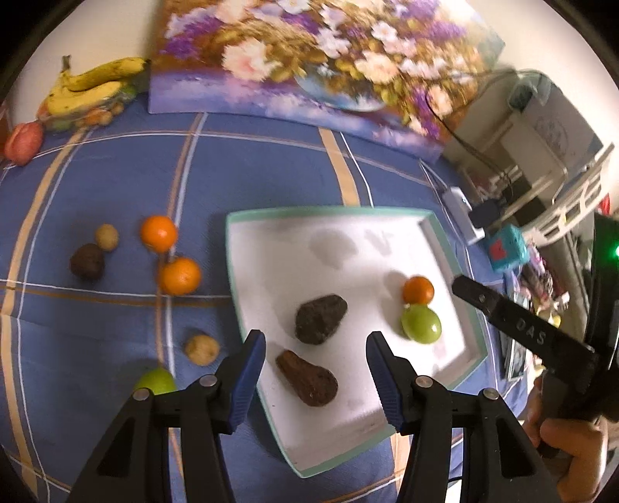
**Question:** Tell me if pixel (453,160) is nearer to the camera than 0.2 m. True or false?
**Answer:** false

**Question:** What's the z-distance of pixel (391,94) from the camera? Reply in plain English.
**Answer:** In camera coordinates, pixel (391,94) has a depth of 0.318 m.

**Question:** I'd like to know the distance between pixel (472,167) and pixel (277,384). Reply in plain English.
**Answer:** A straight line from pixel (472,167) to pixel (277,384) would be 0.752 m long.

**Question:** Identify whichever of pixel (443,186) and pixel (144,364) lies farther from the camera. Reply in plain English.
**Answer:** In this photo, of pixel (443,186) and pixel (144,364), the more distant one is pixel (443,186).

